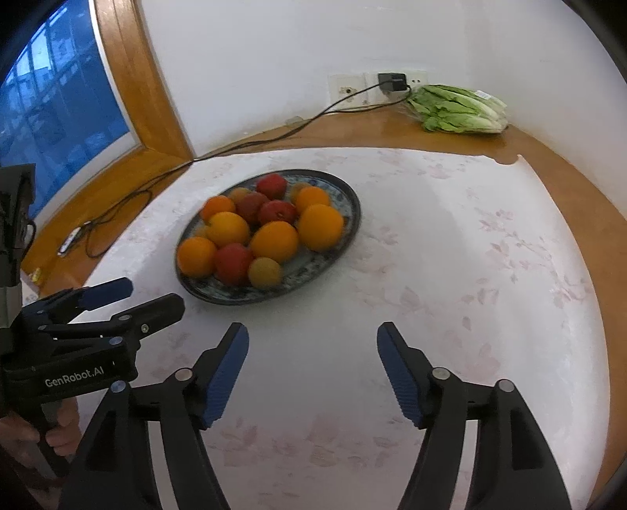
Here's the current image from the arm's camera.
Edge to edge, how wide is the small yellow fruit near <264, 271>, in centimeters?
2.4 cm

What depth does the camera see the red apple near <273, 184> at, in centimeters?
22.5 cm

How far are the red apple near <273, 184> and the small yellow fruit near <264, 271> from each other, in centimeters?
10.6 cm

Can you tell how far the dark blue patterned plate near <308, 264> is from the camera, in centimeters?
18.0 cm

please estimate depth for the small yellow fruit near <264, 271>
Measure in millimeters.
158 mm

